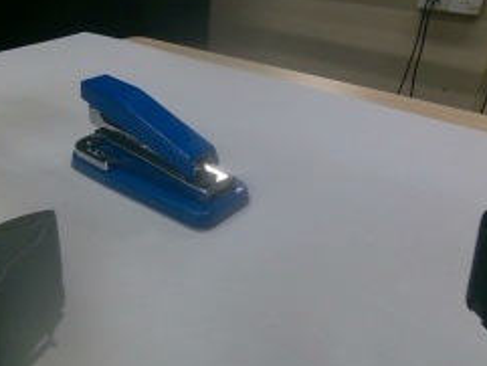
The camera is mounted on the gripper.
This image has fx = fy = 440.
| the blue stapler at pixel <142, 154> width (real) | 2.3 inches. |
